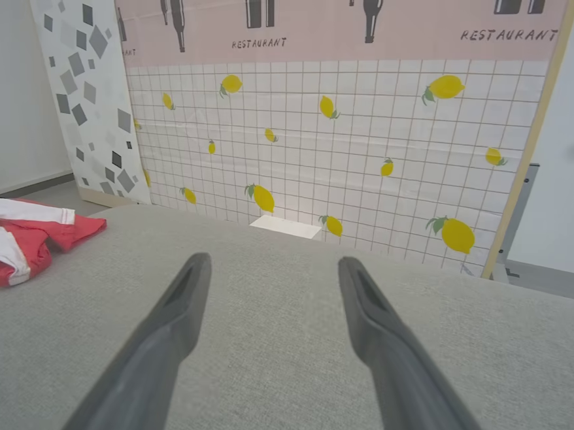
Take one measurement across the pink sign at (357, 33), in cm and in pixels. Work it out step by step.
Actual size: about 120.7 cm
Endpoints: (121, 33), (557, 33)
Size in pixels = 557 - 121 = 436 px
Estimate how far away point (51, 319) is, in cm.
34.3
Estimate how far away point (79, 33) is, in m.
1.21
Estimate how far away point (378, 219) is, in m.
0.92
